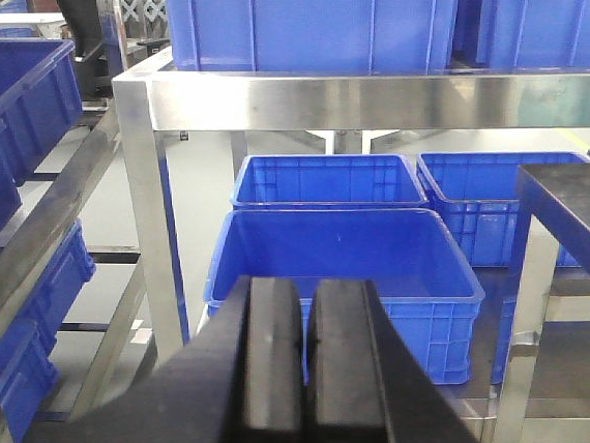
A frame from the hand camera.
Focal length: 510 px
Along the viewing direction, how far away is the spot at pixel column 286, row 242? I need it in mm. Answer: 1038
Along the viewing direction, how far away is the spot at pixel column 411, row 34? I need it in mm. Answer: 565
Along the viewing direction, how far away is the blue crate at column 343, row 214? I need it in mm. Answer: 1022
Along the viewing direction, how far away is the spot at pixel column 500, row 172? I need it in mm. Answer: 1368
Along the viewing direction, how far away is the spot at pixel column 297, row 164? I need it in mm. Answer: 1326
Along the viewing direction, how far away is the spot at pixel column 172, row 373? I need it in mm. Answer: 79
